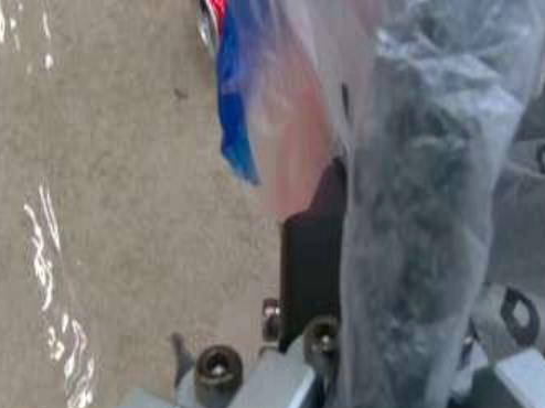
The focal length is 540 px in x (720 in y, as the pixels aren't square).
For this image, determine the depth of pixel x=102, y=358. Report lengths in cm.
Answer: Pixel x=102, y=358 sits about 43.2 centimeters away.
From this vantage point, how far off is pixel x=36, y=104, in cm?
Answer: It's roughly 46.1 centimeters from the lens.
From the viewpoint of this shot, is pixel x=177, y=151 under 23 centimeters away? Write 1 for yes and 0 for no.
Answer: 0
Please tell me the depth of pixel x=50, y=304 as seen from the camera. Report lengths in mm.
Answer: About 434 millimeters from the camera.
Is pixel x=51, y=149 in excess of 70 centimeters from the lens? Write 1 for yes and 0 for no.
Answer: 0
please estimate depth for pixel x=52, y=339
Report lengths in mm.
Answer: Close to 429 millimeters.
